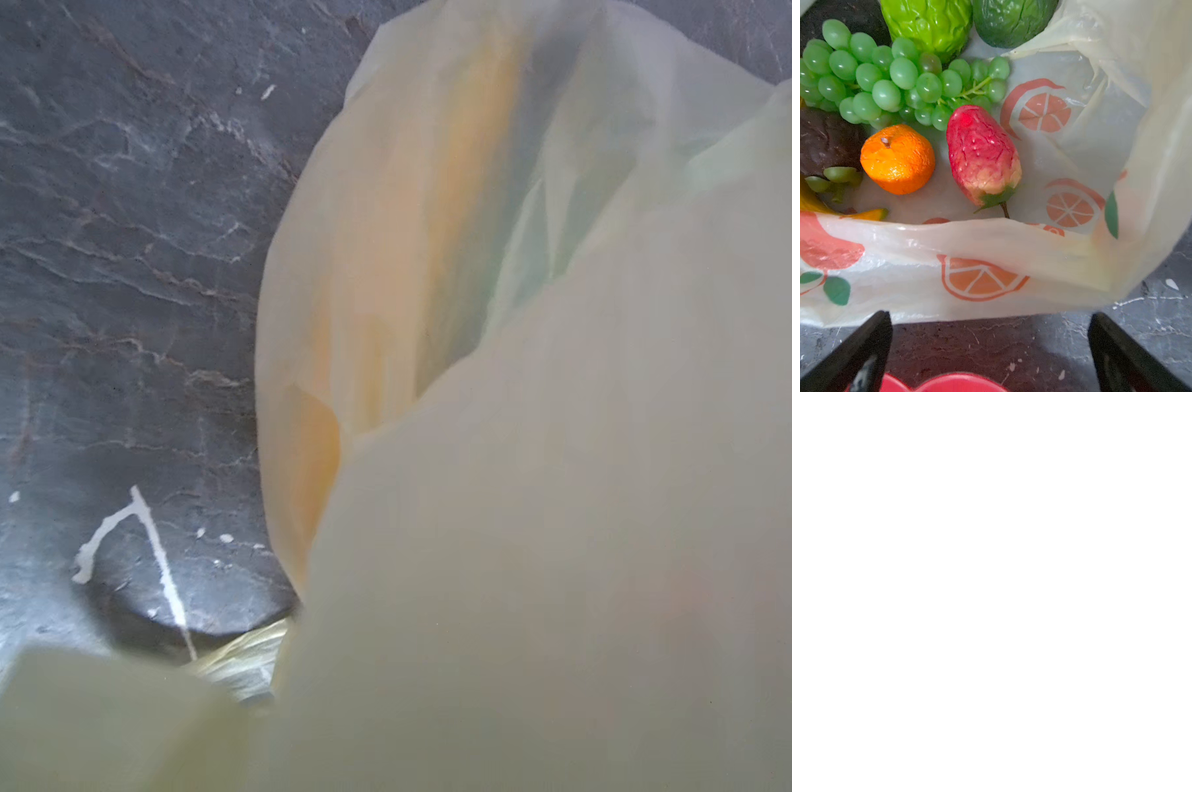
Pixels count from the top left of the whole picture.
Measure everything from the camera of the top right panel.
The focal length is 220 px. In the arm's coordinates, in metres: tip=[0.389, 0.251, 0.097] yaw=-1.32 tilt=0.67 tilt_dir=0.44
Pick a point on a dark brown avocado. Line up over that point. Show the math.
Dark brown avocado: pixel (815, 142)
Where the gripper would land: (1004, 283)
Offset right in the picture ≈ -0.136 m
Offset up in the picture ≈ 0.101 m
Picture right, in the arm's axes = (cos(yaw), sin(yaw)) = (cos(-1.32), sin(-1.32)) = (0.248, -0.969)
Picture up, in the arm's axes = (-sin(yaw), cos(yaw)) = (0.969, 0.248)
Move = offset right * picture right + offset up * picture up = -0.136 * (0.248, -0.969) + 0.101 * (0.969, 0.248) = (0.064, 0.157) m
Goal = tip + move = (0.389, 0.251) + (0.064, 0.157) = (0.453, 0.408) m
Distance to move = sqrt(0.064^2 + 0.157^2) = 0.170 m
Lined up before the move (within 0.02 m)? 0.170 >= 0.02, so no
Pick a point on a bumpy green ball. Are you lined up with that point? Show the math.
Bumpy green ball: pixel (928, 23)
Where the gripper would land: (1004, 283)
Offset right in the picture ≈ -0.049 m
Offset up in the picture ≈ 0.182 m
Picture right, in the arm's axes = (cos(yaw), sin(yaw)) = (cos(-1.32), sin(-1.32)) = (0.248, -0.969)
Picture up, in the arm's axes = (-sin(yaw), cos(yaw)) = (0.969, 0.248)
Move = offset right * picture right + offset up * picture up = -0.049 * (0.248, -0.969) + 0.182 * (0.969, 0.248) = (0.164, 0.093) m
Goal = tip + move = (0.389, 0.251) + (0.164, 0.093) = (0.553, 0.344) m
Distance to move = sqrt(0.164^2 + 0.093^2) = 0.189 m
Lined up (within 0.02 m)? 0.189 >= 0.02, so no
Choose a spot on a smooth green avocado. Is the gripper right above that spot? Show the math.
Smooth green avocado: pixel (1010, 20)
Where the gripper would land: (1004, 283)
Offset right in the picture ≈ 0.011 m
Offset up in the picture ≈ 0.190 m
Picture right, in the arm's axes = (cos(yaw), sin(yaw)) = (cos(-1.32), sin(-1.32)) = (0.248, -0.969)
Picture up, in the arm's axes = (-sin(yaw), cos(yaw)) = (0.969, 0.248)
Move = offset right * picture right + offset up * picture up = 0.011 * (0.248, -0.969) + 0.190 * (0.969, 0.248) = (0.187, 0.036) m
Goal = tip + move = (0.389, 0.251) + (0.187, 0.036) = (0.576, 0.287) m
Distance to move = sqrt(0.187^2 + 0.036^2) = 0.190 m
Lined up (within 0.02 m)? 0.190 >= 0.02, so no
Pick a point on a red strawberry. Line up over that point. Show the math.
Red strawberry: pixel (982, 152)
Where the gripper would land: (1004, 283)
Offset right in the picture ≈ -0.010 m
Offset up in the picture ≈ 0.087 m
Picture right, in the arm's axes = (cos(yaw), sin(yaw)) = (cos(-1.32), sin(-1.32)) = (0.248, -0.969)
Picture up, in the arm's axes = (-sin(yaw), cos(yaw)) = (0.969, 0.248)
Move = offset right * picture right + offset up * picture up = -0.010 * (0.248, -0.969) + 0.087 * (0.969, 0.248) = (0.082, 0.031) m
Goal = tip + move = (0.389, 0.251) + (0.082, 0.031) = (0.471, 0.282) m
Distance to move = sqrt(0.082^2 + 0.031^2) = 0.088 m
Lined up before the move (within 0.02 m)? 0.088 >= 0.02, so no
